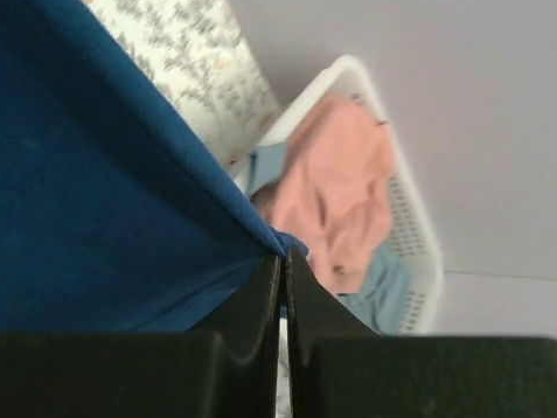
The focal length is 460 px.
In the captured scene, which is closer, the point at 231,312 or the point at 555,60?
the point at 231,312

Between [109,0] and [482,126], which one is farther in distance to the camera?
[482,126]

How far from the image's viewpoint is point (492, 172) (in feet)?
1.599

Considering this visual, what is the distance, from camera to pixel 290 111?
0.384 metres

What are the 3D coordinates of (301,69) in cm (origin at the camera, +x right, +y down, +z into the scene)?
(2.6, -15.8, 51.5)

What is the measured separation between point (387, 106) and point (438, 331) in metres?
0.288

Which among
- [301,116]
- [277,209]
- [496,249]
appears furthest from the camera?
[496,249]

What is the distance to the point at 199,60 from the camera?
0.442m

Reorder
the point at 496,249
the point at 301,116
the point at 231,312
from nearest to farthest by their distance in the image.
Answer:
1. the point at 231,312
2. the point at 301,116
3. the point at 496,249

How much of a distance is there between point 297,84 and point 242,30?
3.43 inches

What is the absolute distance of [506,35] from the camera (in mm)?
387

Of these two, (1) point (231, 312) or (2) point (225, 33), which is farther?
(2) point (225, 33)

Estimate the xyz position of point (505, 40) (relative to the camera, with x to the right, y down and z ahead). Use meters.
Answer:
(0.198, -0.148, 0.390)

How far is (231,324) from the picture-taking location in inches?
3.33

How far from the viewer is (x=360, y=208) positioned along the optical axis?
0.460 meters

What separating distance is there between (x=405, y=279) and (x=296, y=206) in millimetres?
284

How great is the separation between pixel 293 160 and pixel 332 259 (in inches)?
3.99

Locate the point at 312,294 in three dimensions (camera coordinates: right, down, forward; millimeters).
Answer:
(7, 19, 101)

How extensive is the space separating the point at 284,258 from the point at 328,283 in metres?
0.280

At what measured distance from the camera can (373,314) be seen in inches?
21.63

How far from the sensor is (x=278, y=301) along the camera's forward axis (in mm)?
105

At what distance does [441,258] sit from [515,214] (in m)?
0.135

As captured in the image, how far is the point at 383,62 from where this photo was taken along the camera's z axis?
0.463 metres
